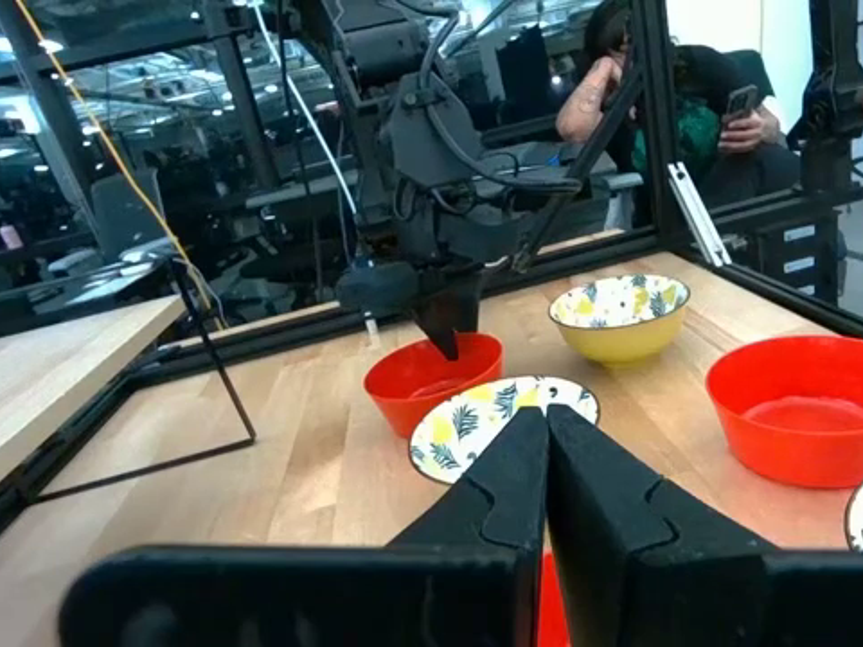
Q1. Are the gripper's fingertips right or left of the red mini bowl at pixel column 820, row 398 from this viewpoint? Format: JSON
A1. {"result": "left"}

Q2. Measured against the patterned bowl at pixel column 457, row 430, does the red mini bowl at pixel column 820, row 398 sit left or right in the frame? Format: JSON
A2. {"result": "right"}

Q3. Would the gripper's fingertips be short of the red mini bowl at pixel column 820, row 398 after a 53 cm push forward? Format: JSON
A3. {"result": false}

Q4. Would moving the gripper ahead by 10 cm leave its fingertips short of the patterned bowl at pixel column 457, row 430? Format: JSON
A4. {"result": true}

